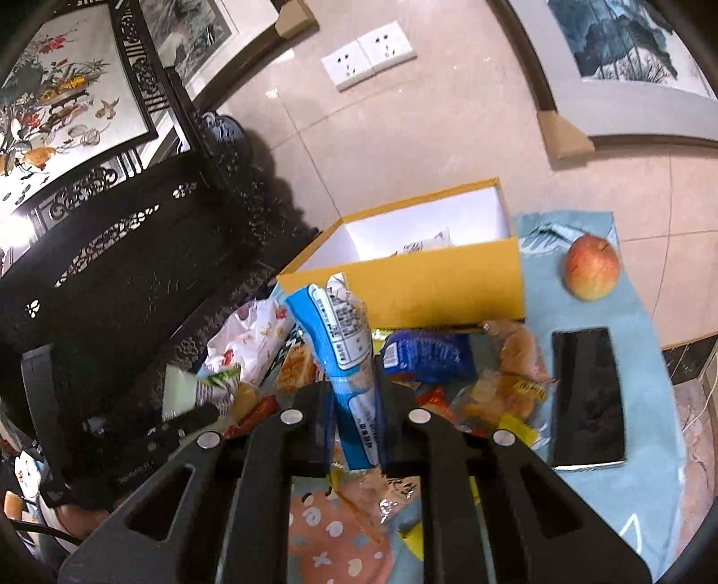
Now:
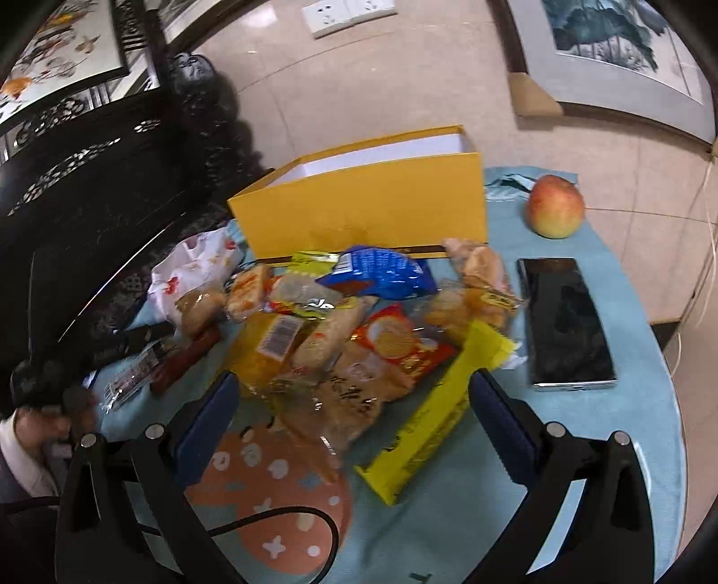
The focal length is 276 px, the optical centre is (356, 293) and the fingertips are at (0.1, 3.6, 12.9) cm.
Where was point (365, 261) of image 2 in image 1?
[410, 354]
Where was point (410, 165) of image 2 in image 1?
[452, 253]
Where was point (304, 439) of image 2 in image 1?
[356, 509]
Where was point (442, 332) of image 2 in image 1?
[477, 422]
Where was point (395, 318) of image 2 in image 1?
[437, 407]
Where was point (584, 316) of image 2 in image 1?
[609, 390]
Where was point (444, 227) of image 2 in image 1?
[483, 306]
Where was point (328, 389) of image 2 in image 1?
[377, 475]
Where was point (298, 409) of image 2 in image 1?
[352, 487]
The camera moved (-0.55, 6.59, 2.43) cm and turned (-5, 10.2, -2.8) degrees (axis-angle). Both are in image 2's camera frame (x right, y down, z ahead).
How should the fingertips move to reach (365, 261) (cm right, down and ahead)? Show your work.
Same point in image 1: (410, 354)
Lens distortion: small
Corrected for the turn = (410, 354) rotated by (5, -10.2, 2.8) degrees = (357, 330)
Shift in y = 330 − 261 = 69 px
Pixels from centre = 330 − 293 = 37 px
Depth = (focal length × move down − pixels from centre × move ahead) ÷ shift = (276 × 6.59 − 37 × 2.43) ÷ 69 = (1818.84 − 89.91) ÷ 69 = 1728.93 ÷ 69 = 25.1 cm
Right of the camera = (x − centre x) × depth ÷ focal length = (365 − 356) × 25.1 ÷ 276 = 0.8 cm
Down from the camera = (y − centre y) × depth ÷ focal length = (261 − 293) × 25.1 ÷ 276 = -2.9 cm
Offset = (right, down, depth) − fingertips = (0.8, -2.9, 25.1) − (0.1, 3.6, 12.9) = (0.7, -6.5, 12.2) cm
Is that point where the fingertips would close? no
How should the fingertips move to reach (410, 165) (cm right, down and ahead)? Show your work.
Same point in image 1: (452, 253)
Lens distortion: too large to triangulate
Estimated depth ≈ 24.2 cm
Right of the camera ≈ 5.2 cm
Down from the camera ≈ -12.4 cm
Offset = (right, down, depth) − fingertips = (5.2, -12.4, 24.2) − (0.1, 3.6, 12.9) = (5.1, -16.0, 11.3) cm
Is that point where the fingertips would close? no
